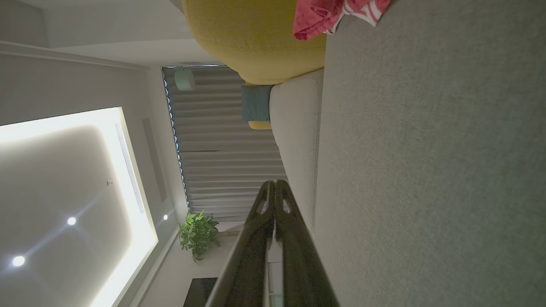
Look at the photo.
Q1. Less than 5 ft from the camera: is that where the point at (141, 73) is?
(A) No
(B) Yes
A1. A

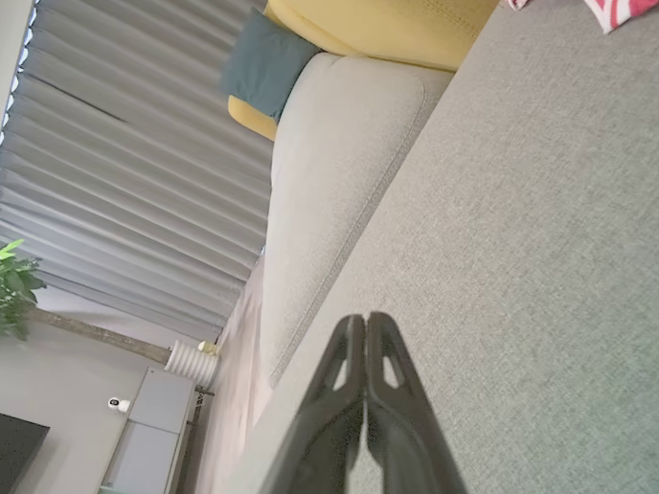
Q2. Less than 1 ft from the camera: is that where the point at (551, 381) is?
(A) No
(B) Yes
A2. B

